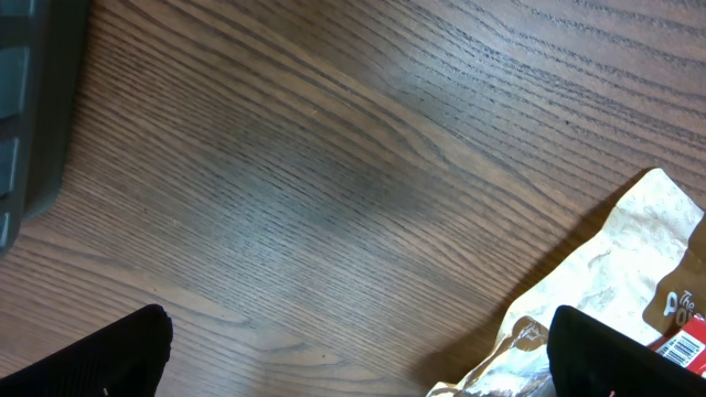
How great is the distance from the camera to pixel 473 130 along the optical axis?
0.584 ft

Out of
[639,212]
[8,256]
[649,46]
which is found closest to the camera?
[649,46]

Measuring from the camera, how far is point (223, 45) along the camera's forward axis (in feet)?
0.547

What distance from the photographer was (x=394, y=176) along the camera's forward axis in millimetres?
190

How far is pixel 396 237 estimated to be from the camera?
204mm

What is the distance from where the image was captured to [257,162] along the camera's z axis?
19.0cm

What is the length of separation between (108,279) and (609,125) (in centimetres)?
30.0

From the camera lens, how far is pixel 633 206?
0.601ft

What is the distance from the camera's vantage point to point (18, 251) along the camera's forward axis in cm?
22.1

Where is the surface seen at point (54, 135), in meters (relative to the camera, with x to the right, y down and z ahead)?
(-0.150, -0.032, 0.177)

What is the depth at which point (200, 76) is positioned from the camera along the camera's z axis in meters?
0.173

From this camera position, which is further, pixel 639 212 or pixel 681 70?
pixel 639 212

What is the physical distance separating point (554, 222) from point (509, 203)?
29mm

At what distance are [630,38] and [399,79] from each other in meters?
0.104

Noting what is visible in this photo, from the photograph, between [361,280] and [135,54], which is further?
[361,280]

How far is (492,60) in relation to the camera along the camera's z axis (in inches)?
6.50

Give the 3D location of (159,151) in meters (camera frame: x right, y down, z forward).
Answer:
(-0.104, -0.026, 0.189)

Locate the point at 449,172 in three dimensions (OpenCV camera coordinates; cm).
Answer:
(4.9, -1.4, 18.7)

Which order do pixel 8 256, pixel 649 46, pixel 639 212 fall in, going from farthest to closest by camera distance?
pixel 8 256, pixel 639 212, pixel 649 46

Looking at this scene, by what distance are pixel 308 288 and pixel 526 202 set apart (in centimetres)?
13.6

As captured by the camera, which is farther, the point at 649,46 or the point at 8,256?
the point at 8,256

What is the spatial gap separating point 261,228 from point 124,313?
121mm

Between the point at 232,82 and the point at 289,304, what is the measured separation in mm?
136
